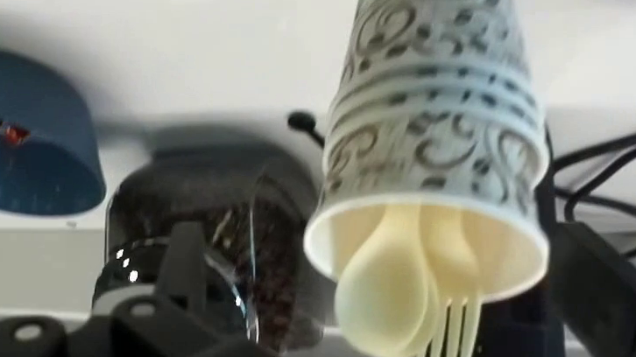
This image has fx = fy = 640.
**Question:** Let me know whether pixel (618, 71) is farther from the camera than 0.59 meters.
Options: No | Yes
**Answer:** No

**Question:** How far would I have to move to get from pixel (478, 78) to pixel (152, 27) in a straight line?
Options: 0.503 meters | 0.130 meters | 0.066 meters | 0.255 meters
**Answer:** 0.255 meters

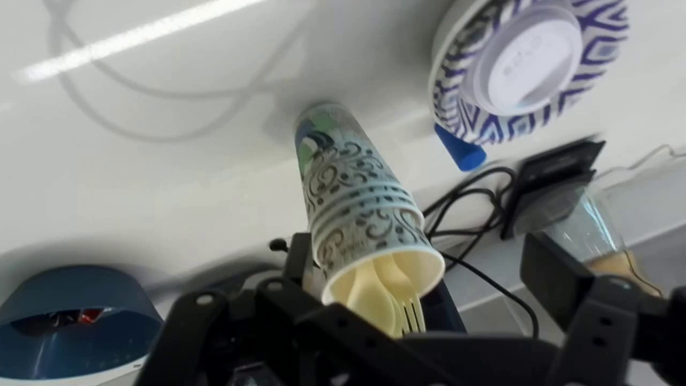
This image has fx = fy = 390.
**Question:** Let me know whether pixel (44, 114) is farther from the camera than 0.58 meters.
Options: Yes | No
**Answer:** No

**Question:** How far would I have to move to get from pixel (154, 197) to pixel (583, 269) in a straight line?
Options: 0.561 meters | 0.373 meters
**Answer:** 0.373 meters

